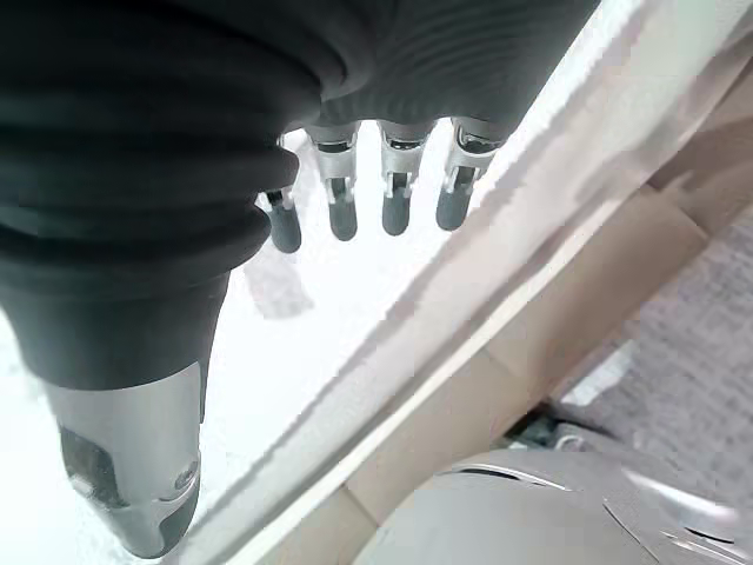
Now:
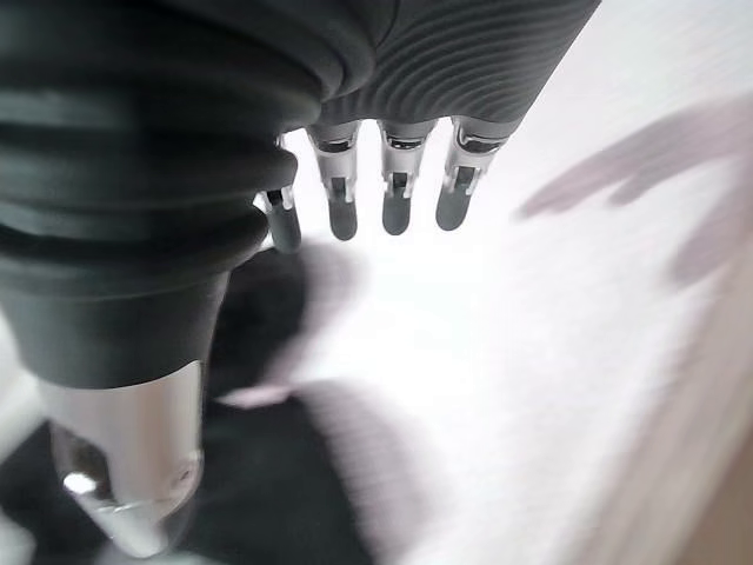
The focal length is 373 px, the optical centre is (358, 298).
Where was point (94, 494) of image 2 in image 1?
on the gripper
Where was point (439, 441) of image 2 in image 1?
[314, 245]
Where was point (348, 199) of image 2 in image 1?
on the gripper
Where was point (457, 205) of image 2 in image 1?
on the gripper
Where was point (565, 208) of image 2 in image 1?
hidden
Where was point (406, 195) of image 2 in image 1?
on the gripper
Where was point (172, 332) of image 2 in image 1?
on the gripper
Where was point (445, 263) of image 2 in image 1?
hidden
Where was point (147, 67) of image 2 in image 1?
on the gripper
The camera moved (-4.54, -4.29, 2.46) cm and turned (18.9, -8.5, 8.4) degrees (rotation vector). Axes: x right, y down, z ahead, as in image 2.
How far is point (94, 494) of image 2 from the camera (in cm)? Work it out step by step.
In image 1: it moves with the camera, so can't triangulate
Depth: about 6.9 cm
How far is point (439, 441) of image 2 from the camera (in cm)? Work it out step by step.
In image 1: (314, 245)
Lens distortion: small
Without the rotation = (314, 245) rotated by (-18.9, 8.5, -8.4) degrees = (372, 372)
Disparity in y = 372 - 441 = -69 px
Pixels from centre = 372 - 298 = 74 px
Depth = (focal length * move down - pixels from centre * move ahead) / disparity = (373 * (-4.29) - 74 * 2.46) / (-69) = (-1600.17 - 182.04) / (-69) = -1782.21 / (-69) = 25.8 cm
